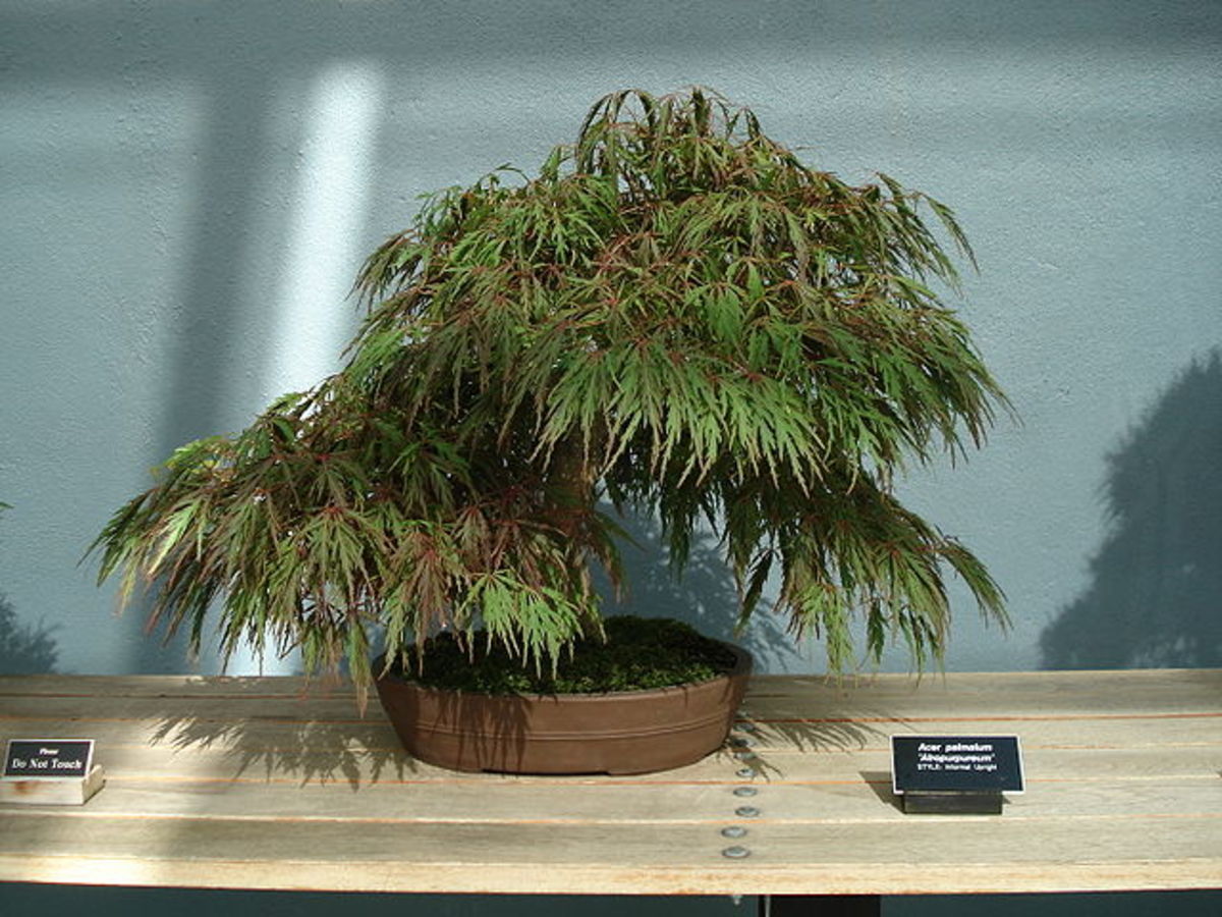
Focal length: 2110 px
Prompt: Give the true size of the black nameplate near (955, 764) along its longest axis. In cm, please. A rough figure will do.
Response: Roughly 14 cm.

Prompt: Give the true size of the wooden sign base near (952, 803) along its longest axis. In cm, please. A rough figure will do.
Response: Roughly 10 cm.

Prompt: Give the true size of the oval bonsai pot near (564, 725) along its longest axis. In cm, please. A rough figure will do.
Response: Roughly 37 cm.

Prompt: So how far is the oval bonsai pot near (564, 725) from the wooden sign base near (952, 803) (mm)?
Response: Approximately 419 mm.

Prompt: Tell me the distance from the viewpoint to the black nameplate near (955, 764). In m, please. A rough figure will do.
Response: I'd estimate 2.20 m.

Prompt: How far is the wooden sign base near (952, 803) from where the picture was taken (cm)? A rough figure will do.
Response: Roughly 220 cm.

